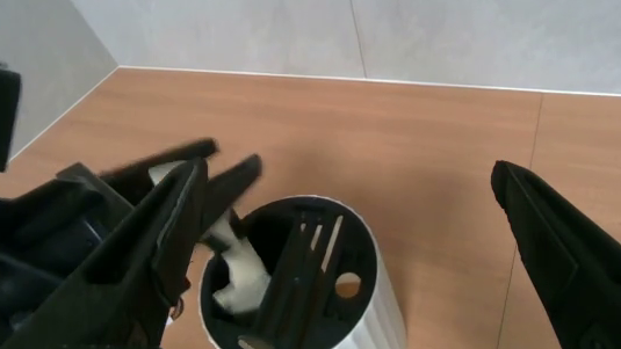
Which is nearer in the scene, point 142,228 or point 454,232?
point 142,228

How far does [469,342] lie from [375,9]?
0.481m

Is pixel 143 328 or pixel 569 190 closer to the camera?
pixel 143 328

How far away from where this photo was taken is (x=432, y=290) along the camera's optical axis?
431mm

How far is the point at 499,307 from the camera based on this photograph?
393mm

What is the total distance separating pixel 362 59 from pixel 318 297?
0.497 meters

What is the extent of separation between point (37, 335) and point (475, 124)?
59.2 centimetres

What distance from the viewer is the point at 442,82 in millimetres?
623

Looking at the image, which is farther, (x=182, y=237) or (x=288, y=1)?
(x=288, y=1)

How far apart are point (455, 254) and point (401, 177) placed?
14.2cm

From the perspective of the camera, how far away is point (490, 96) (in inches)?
23.49

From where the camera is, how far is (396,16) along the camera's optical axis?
577mm

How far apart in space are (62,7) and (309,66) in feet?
2.050

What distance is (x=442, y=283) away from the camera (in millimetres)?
432

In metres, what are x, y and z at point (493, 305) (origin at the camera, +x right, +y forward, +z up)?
(0.199, 0.397, -0.142)

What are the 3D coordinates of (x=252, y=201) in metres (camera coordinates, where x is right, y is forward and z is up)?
(-0.091, 0.598, -0.043)

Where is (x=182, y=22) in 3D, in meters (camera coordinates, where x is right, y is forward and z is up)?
(-0.268, 0.803, 0.319)

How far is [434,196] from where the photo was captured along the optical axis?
0.512 m

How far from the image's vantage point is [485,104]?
1.923 feet

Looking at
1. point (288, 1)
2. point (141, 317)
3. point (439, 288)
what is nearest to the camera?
point (141, 317)

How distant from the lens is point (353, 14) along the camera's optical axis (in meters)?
0.607

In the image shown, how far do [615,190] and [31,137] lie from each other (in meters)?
1.202

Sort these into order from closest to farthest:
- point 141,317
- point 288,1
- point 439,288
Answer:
point 141,317, point 439,288, point 288,1
